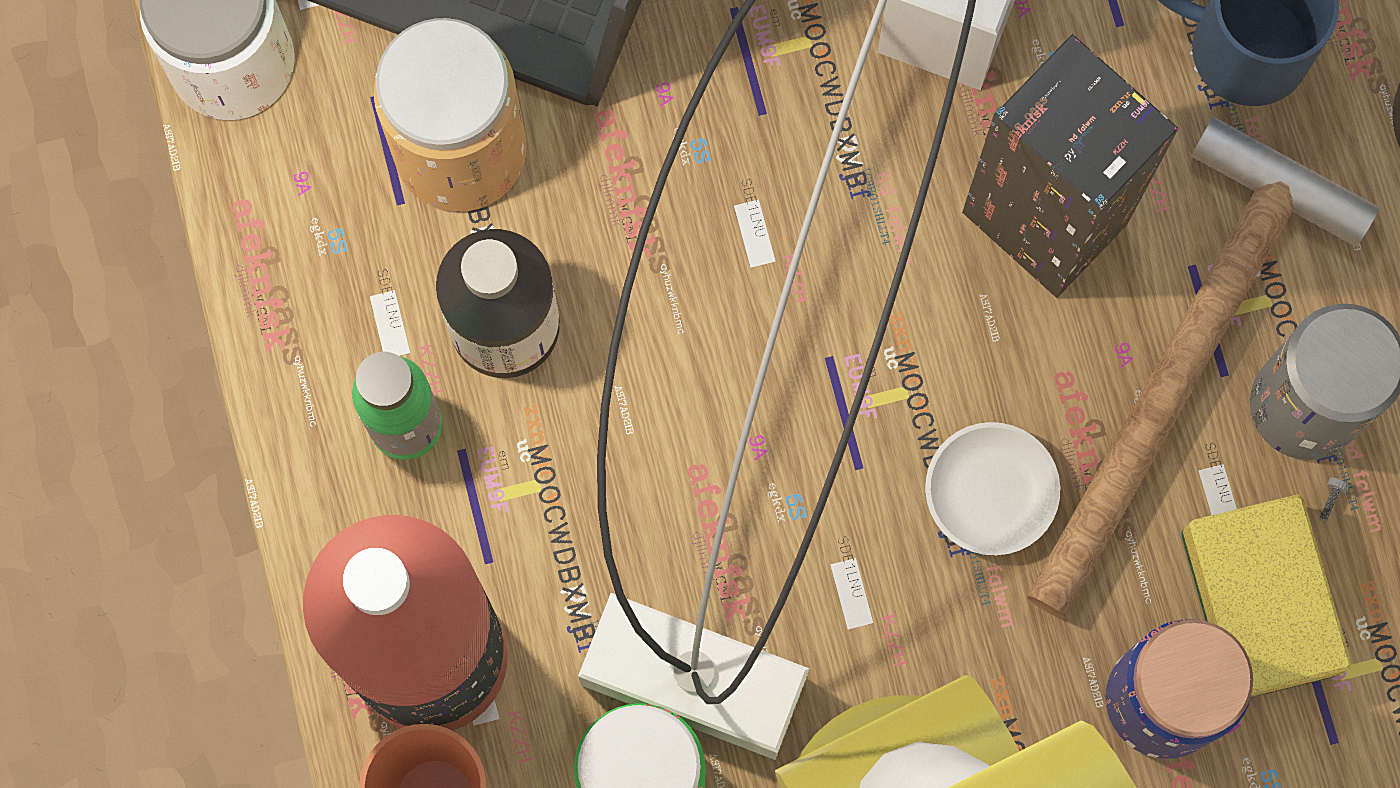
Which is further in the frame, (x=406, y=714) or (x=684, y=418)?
(x=684, y=418)

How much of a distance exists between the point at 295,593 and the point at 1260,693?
553mm

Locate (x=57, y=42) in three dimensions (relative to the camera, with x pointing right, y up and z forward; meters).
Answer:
(-0.529, 0.289, 2.522)

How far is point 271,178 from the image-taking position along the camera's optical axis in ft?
5.94

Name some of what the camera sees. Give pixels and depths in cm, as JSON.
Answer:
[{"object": "hammer", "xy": [1196, 339], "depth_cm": 176.6}, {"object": "bolt", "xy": [1336, 489], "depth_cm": 176.6}]

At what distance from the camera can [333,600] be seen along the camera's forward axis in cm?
149.0

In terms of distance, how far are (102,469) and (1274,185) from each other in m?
1.06

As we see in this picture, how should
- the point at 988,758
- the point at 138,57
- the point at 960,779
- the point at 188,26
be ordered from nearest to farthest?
the point at 960,779, the point at 988,758, the point at 188,26, the point at 138,57

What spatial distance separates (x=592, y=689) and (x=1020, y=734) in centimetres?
24.5

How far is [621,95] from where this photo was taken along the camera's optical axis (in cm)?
182.2

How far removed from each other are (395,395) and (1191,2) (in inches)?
20.99

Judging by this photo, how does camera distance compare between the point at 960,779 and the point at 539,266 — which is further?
the point at 539,266

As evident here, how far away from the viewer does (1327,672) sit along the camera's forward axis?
171.8 cm

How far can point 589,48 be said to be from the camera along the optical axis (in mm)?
1815

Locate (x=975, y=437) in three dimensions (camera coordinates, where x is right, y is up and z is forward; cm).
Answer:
(15.9, -2.5, 176.9)

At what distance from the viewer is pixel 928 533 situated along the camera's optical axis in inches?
69.62

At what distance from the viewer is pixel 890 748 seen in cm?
160.3

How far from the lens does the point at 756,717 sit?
169.7 cm
